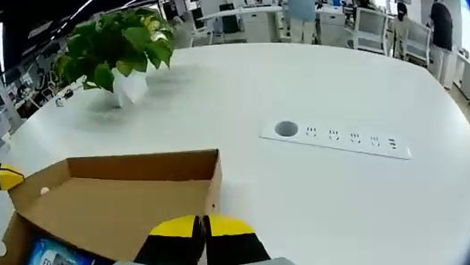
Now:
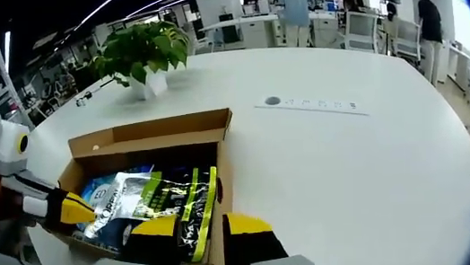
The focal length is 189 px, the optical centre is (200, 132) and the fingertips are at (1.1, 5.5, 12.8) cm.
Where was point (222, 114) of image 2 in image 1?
[208, 158]
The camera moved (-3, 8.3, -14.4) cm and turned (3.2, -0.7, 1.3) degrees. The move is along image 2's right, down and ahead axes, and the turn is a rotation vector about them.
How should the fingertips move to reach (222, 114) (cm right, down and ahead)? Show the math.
In image 1: (208, 158)
Lens distortion: small
With the camera's turn undone = (208, 158) rotated by (-3.2, 0.7, -1.3) degrees = (211, 169)
Shift in y = 169 − 114 = 55 px
Pixels from centre = 169 − 132 = 37 px
Depth = (focal length × move down − pixels from centre × move ahead) ÷ shift = (189 × 8.3 − 37 × (-14.4)) ÷ 55 = (1568.7 − (-532.8)) ÷ 55 = 2101.5 ÷ 55 = 38.2 cm
Right of the camera = (x − centre x) × depth ÷ focal length = (222 − 200) × 38.2 ÷ 189 = 4.4 cm
Down from the camera = (y − centre y) × depth ÷ focal length = (114 − 132) × 38.2 ÷ 189 = -3.6 cm
Offset = (right, down, depth) − fingertips = (4.4, -3.6, 38.2) − (1.1, 5.5, 12.8) = (3.3, -9.1, 25.4) cm
Is that point where the fingertips would close? no
